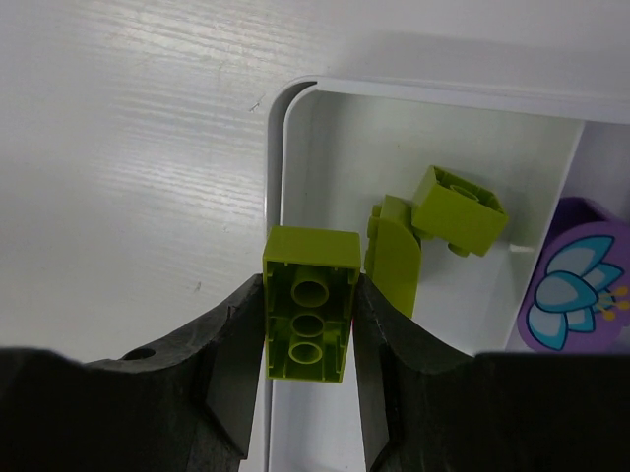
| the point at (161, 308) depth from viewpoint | 9.8 in |
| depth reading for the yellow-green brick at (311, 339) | 5.7 in |
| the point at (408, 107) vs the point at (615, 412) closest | the point at (615, 412) |
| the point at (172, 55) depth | 7.2 in |
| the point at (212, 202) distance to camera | 8.3 in |
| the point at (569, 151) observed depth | 5.3 in |
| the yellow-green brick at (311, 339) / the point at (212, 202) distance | 4.0 in |
